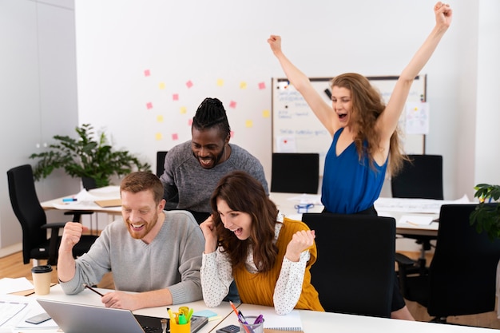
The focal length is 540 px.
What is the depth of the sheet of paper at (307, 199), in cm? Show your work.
Opposite edges: (287, 198), (320, 200)
Physical size ≈ 26.4 cm
Apparent size = √((320 − 287)² + (200 − 198)²) = 33 px
Distance = focal length × physical size ÷ apparent size = 540 × 26.4 ÷ 33 = 432.0 cm
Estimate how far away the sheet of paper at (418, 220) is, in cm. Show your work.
Opposite edges: (399, 219), (433, 220)
Physical size ≈ 22.1 cm
Apparent size = √((433 − 399)² + (220 − 219)²) = 34 px
Distance = focal length × physical size ÷ apparent size = 540 × 22.1 ÷ 34 = 351.0 cm
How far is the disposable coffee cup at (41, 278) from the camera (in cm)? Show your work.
Opposite edges: (41, 265), (41, 295)
Physical size ≈ 12.0 cm
Apparent size = 295 − 265 = 30 px
Distance = focal length × physical size ÷ apparent size = 540 × 12.0 ÷ 30 = 216.0 cm
